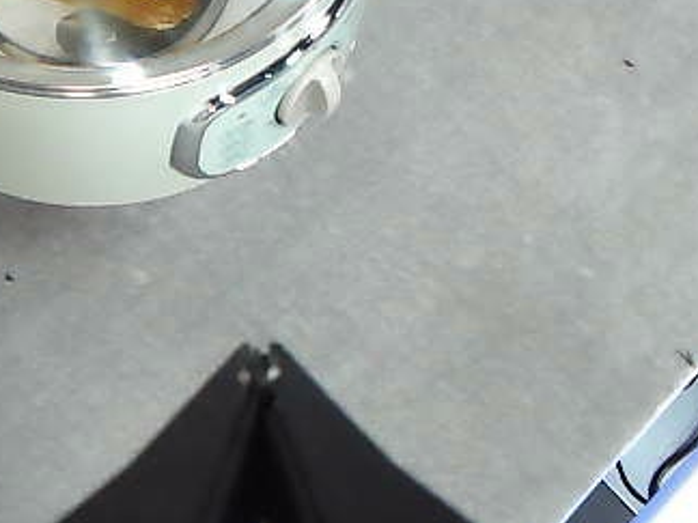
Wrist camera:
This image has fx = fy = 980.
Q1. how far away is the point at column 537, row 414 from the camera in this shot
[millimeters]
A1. approximately 482 millimeters

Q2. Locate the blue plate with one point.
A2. can't see any blue plate

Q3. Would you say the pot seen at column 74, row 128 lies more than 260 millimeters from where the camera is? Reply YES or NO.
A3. YES

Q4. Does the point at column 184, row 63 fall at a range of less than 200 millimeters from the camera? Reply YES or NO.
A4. NO

